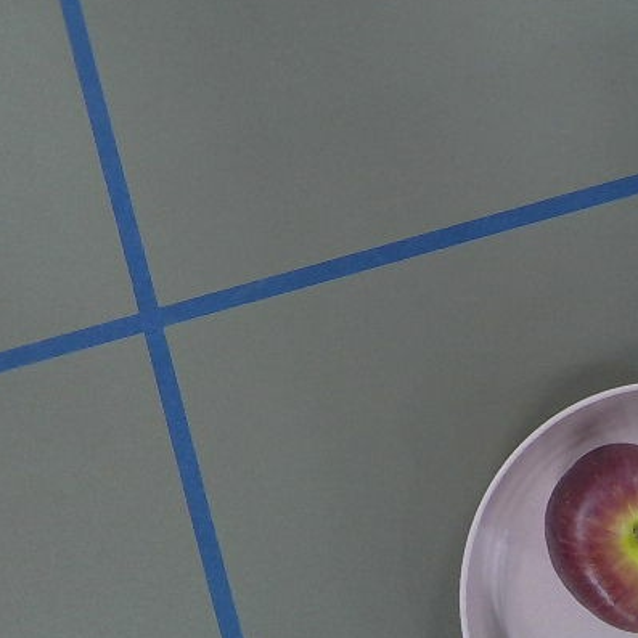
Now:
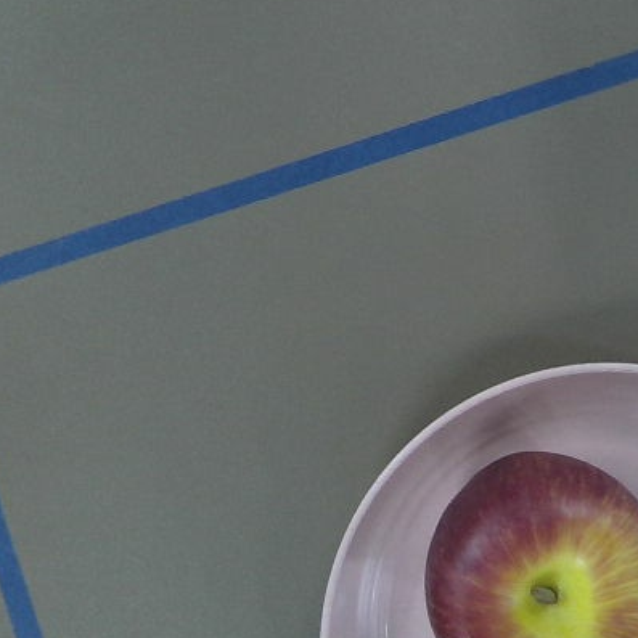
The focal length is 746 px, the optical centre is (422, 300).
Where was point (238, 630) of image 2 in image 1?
[383, 585]
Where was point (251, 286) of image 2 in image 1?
[402, 320]
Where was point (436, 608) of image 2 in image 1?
[565, 541]
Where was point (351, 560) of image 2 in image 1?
[482, 526]
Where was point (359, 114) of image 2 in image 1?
[485, 198]
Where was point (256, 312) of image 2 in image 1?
[405, 340]
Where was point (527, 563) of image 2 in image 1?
[631, 509]
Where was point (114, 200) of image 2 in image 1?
[302, 253]
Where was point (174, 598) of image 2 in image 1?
[334, 559]
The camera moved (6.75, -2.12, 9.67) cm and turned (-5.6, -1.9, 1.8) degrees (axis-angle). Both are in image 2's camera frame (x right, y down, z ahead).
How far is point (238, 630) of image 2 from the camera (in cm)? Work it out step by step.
Same point in image 1: (383, 585)
Lens distortion: small
Corrected for the turn = (383, 585) rotated by (5.6, 1.9, -1.8) degrees = (416, 505)
Parallax in x = 416 − 238 = 178 px
Pixels from centre = 416 − 422 = -6 px
Depth = (focal length × move right − pixels from centre × move ahead) ÷ parallax = (746 × 6.75 − (-6) × 9.67) ÷ 178 = (5035.5 − (-58.02)) ÷ 178 = 5093.52 ÷ 178 = 28.6 cm
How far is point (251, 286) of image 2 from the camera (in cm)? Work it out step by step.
Same point in image 1: (402, 320)
Lens distortion: small
Corrected for the turn = (402, 320) rotated by (5.6, 1.9, -1.8) degrees = (426, 247)
Parallax in x = 426 − 251 = 175 px
Pixels from centre = 426 − 422 = 4 px
Depth = (focal length × move right − pixels from centre × move ahead) ÷ parallax = (746 × 6.75 − 4 × 9.67) ÷ 175 = (5035.5 − 38.68) ÷ 175 = 4996.82 ÷ 175 = 28.6 cm
